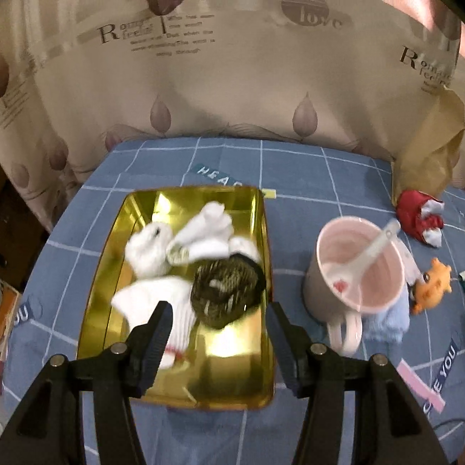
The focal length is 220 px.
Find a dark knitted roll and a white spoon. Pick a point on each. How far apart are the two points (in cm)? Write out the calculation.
Dark knitted roll: pixel (226, 290), depth ≈ 19.9 cm
White spoon: pixel (376, 247), depth ≈ 17.5 cm
Gap in the image plane ≈ 15.3 cm
Depth gap = 19.9 − 17.5 = 2.4 cm
Total distance = √(gap in the image plane² + depth gap²) = √(15.3² + 2.4²) = 15.5 cm
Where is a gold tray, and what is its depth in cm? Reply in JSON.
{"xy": [233, 347], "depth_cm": 20.0}
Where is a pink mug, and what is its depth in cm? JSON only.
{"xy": [320, 298], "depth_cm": 17.2}
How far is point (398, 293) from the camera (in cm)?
13.6
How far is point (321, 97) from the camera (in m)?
0.299
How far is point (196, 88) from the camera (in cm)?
32.1
